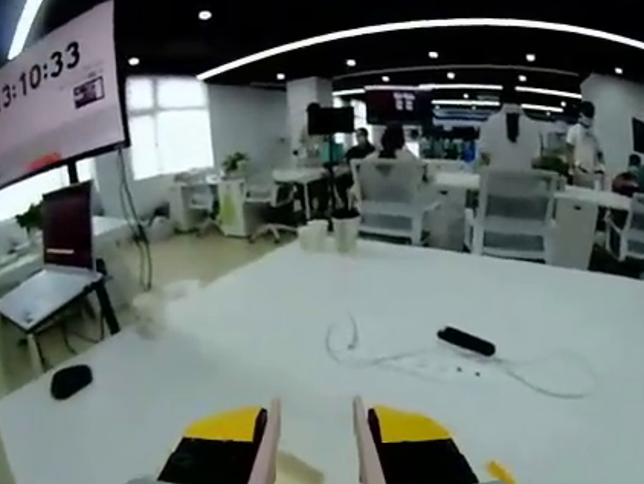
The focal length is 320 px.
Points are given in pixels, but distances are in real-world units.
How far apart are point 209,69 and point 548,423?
565.8 cm

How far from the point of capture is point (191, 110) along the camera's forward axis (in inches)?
189.21

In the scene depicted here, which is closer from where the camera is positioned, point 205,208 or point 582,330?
point 582,330

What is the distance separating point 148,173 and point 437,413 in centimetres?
502.8

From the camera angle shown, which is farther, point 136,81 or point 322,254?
point 136,81

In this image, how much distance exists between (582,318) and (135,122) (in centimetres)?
526.0

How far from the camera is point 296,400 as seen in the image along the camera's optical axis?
0.438 m

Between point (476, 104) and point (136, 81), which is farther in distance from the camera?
point (476, 104)

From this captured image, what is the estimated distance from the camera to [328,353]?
0.547m

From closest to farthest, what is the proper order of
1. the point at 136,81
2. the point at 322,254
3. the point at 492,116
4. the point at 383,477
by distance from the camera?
the point at 383,477, the point at 322,254, the point at 492,116, the point at 136,81

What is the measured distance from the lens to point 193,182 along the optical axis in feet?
14.550

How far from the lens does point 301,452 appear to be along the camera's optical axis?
34.3 centimetres

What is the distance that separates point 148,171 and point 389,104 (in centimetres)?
366.7

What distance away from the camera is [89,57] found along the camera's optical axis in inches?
18.51

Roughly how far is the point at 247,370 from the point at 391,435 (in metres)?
0.481

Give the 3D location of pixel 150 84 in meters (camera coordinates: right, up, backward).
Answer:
(-2.655, 2.499, -4.103)

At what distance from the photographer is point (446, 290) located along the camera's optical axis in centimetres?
74.7

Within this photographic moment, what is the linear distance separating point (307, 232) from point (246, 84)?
18.517ft

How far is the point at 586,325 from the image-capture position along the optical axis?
1.670 feet

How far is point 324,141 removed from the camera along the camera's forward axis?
4121 mm

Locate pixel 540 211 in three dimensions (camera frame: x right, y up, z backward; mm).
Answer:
(1220, 187, -1500)

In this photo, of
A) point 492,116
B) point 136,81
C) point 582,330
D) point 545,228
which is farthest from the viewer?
point 136,81

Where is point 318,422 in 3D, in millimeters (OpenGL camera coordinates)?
(-5, -246, -394)
